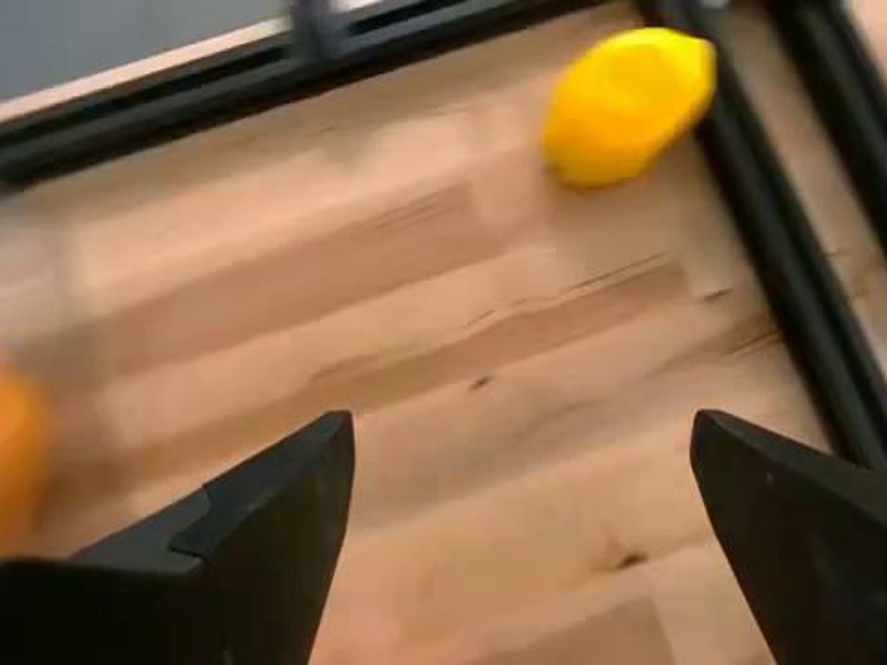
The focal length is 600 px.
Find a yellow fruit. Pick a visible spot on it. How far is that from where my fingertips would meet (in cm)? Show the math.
Where the fingertips would meet: at (538, 437), depth ~ 10.9 cm
Yellow fruit: at (634, 93), depth ~ 22.4 cm
Forward = object depth - fingertip depth = 22.4 - 10.9 = 11.5 cm
Right of the fingertips ~ 4.7 cm
Down from the fingertips ~ -10.9 cm
Straight-line distance = sqrt(forward**2 + right**2 + down**2) = sqrt(11.5**2 + 4.7**2 + (-10.9)**2) = 16.5 cm
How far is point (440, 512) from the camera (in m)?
0.240
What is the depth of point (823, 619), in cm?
7.4
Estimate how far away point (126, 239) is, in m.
0.258
